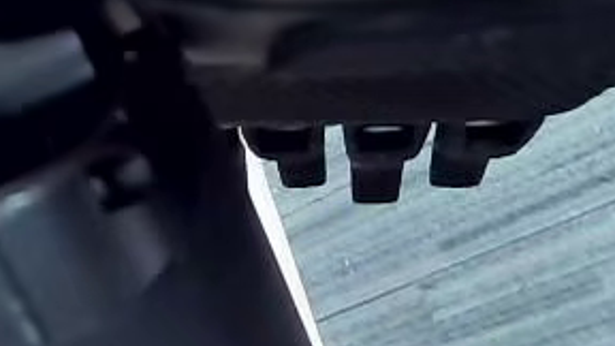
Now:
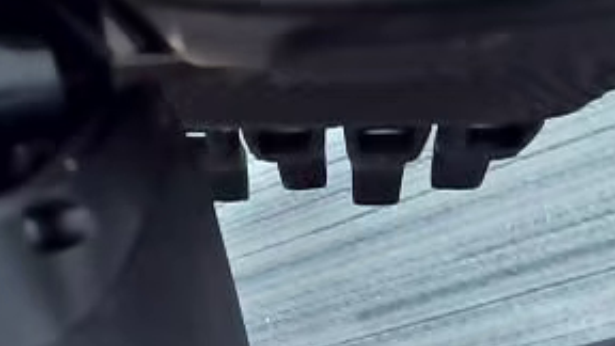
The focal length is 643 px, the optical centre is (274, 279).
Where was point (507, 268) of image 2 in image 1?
[598, 175]
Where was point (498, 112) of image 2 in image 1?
on the gripper
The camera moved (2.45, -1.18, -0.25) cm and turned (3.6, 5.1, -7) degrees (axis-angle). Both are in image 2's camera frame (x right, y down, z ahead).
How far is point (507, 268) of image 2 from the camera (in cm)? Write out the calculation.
Match in image 1: (598, 175)
Lens distortion: small
With the camera's turn undone = (598, 175) rotated by (-3.6, -5.1, 7) degrees = (535, 254)
Disparity in x = 535 − 507 = 28 px
Pixels from centre = 535 − 274 = 261 px
Depth = (focal length × move right − pixels from centre × move ahead) / disparity = (643 × 2.45 − 261 × (-0.25)) / 28 = (1575.35 − (-65.25)) / 28 = 1640.6 / 28 = 58.6 cm
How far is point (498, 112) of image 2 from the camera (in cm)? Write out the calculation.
Match in image 1: it moves with the camera, so can't triangulate
Estimated depth ≈ 7.1 cm
